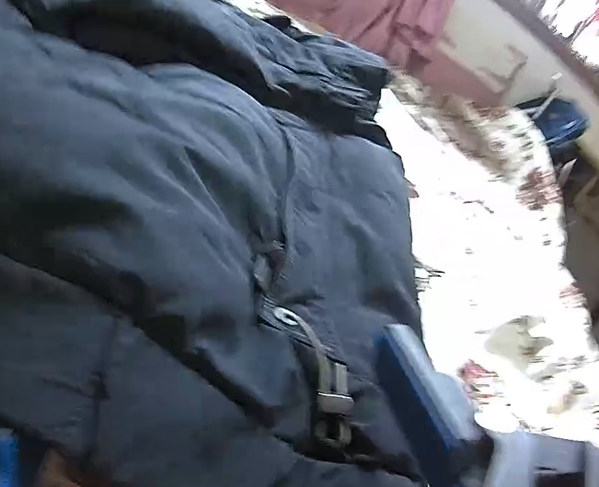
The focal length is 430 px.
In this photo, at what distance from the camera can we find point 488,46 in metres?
1.307

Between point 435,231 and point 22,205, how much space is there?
372 mm

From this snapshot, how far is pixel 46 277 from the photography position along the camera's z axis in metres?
0.110

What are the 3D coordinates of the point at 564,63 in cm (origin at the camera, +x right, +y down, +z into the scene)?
(103.2, -63.9, 131.0)

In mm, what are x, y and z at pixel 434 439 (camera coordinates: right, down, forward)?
(28, 38, 77)

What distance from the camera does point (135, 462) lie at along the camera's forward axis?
0.091 metres

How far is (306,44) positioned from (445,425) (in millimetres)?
511

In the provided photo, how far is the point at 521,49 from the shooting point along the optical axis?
130.3 centimetres

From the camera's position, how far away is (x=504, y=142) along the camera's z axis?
1.138m

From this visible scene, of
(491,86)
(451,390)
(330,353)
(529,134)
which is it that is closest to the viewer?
(451,390)

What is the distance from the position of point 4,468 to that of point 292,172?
0.212m

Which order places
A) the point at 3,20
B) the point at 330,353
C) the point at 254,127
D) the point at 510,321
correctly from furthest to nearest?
the point at 510,321, the point at 3,20, the point at 254,127, the point at 330,353

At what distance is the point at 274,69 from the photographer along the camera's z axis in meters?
0.373

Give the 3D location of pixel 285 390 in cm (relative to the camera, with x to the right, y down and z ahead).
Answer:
(-0.4, 5.0, 14.4)

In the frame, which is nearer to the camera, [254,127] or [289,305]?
[289,305]

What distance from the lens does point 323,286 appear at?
20.5 cm

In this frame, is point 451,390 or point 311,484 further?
point 311,484

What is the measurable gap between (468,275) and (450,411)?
1.430 ft

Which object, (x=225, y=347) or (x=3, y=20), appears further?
(x=3, y=20)

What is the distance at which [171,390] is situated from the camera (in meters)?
0.110

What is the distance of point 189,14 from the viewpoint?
0.343m

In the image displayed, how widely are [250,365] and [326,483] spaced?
4.9 centimetres

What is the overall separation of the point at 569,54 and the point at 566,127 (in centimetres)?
39.6
